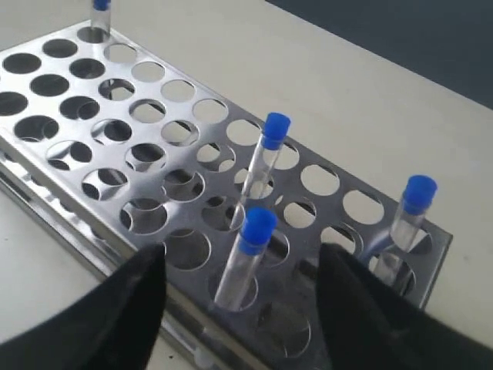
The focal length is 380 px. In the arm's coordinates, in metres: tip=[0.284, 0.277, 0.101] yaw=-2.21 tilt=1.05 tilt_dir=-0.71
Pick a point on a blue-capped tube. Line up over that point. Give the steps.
Blue-capped tube: at (260, 221)
Where the gripper would land: (229, 312)
Error right in the image ≈ 0.007 m
Error up in the image ≈ 0.023 m
Image right, in the arm's axes = (cos(yaw), sin(yaw)) = (cos(-2.21), sin(-2.21)) = (-0.597, -0.803)
Image up, in the arm's axes = (-sin(yaw), cos(yaw)) = (0.803, -0.597)
Move = error right × image right + error up × image up = 0.007 × (-0.597, -0.803) + 0.023 × (0.803, -0.597) = (0.014, -0.019) m
Target = tip + move = (0.284, 0.277) + (0.014, -0.019) = (0.298, 0.258) m
Length of the move = √(0.014² + (-0.019)²) = 0.024 m
Lined up before moving (within 0.02 m)? 0.024 ≥ 0.02, so no
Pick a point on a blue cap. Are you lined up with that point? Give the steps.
Blue cap: at (276, 127)
Where the gripper would land: (229, 312)
Error right in the image ≈ 0.016 m
Error up in the image ≈ 0.078 m
Image right, in the arm's axes = (cos(yaw), sin(yaw)) = (cos(-2.21), sin(-2.21)) = (-0.597, -0.803)
Image up, in the arm's axes = (-sin(yaw), cos(yaw)) = (0.803, -0.597)
Move = error right × image right + error up × image up = 0.016 × (-0.597, -0.803) + 0.078 × (0.803, -0.597) = (0.053, -0.059) m
Target = tip + move = (0.284, 0.277) + (0.053, -0.059) = (0.337, 0.218) m
Length of the move = √(0.053² + (-0.059)²) = 0.079 m
Lined up (within 0.02 m)? 0.079 ≥ 0.02, so no
